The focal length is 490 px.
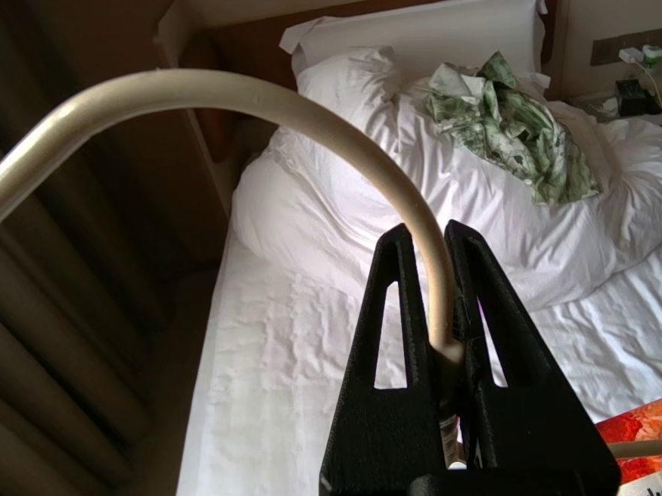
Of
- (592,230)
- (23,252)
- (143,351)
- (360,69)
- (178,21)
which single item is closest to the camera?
(592,230)

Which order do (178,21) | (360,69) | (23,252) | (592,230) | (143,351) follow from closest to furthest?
(592,230) → (360,69) → (178,21) → (23,252) → (143,351)

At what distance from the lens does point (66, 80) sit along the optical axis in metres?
1.86

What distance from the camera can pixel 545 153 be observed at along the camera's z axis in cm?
94.5

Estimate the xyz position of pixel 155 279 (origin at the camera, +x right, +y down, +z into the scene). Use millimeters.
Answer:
(-724, 132, 2127)

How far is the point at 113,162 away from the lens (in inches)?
79.28

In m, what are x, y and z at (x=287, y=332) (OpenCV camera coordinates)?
(-0.098, 0.192, 1.130)

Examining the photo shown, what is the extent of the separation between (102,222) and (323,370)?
1241 mm

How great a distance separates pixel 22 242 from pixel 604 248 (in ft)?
5.43

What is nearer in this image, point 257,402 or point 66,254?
point 257,402

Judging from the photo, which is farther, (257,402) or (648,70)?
(648,70)

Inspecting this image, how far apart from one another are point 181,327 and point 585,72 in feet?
6.24

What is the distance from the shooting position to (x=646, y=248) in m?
1.03

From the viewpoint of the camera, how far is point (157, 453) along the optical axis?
66.02 inches

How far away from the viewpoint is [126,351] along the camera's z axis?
190.5cm

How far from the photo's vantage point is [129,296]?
198.3 centimetres

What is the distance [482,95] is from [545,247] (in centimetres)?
33.6

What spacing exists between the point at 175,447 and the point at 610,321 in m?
1.40

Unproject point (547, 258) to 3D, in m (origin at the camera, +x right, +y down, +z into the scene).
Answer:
(0.445, 0.022, 0.972)

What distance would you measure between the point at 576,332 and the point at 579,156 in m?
0.36

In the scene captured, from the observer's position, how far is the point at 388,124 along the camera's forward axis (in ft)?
3.24

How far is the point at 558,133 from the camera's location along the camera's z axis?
94.5 centimetres
